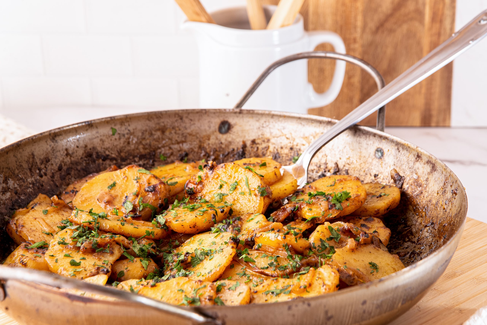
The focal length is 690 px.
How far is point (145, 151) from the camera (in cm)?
53.6
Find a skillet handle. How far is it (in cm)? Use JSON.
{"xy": [321, 56], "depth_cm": 52.3}
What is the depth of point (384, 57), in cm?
68.5
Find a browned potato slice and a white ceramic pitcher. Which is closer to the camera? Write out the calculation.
Browned potato slice: at (123, 193), depth ≈ 47.4 cm
White ceramic pitcher: at (252, 57), depth ≈ 59.2 cm
Depths: 47.4 < 59.2
Answer: browned potato slice
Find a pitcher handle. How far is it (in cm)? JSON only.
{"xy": [338, 72], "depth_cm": 62.2}
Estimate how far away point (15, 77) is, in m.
0.785
